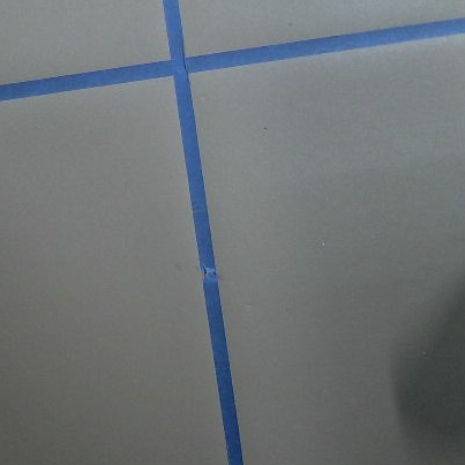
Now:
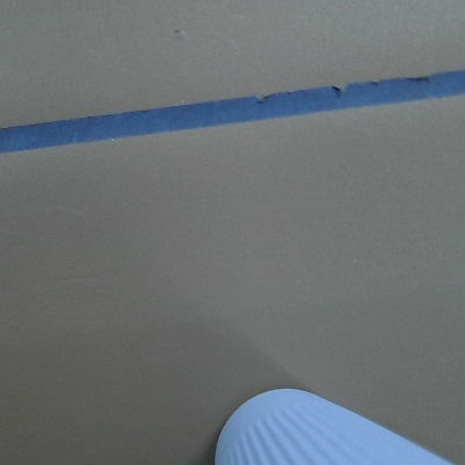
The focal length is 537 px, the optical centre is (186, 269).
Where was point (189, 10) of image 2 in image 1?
out of view
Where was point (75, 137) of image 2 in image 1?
[427, 35]
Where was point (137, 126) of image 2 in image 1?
out of view
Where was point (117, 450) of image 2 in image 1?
[450, 231]
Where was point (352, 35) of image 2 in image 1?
out of view
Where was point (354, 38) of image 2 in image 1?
out of view
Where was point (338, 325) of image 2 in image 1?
out of view
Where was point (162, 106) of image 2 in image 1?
out of view
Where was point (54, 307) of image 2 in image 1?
[412, 142]
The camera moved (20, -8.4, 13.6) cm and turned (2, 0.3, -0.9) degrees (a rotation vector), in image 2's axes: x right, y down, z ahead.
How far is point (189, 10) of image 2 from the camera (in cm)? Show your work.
In image 1: out of view, so can't triangulate
Estimated depth ≈ 21.5 cm
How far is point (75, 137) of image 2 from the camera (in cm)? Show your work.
In image 1: (427, 35)
Lens distortion: small
Without the rotation = (427, 35) rotated by (-2, -0.3, 0.9) degrees = (424, 61)
Parallax in x = 424 - 75 = 349 px
Pixels from centre = 424 - 186 = 238 px
Depth = (focal length × move right - pixels from centre × move ahead) / parallax = (537 × 20 - 238 × 13.6) / 349 = (10740 - 3236.8) / 349 = 7503.2 / 349 = 21.5 cm
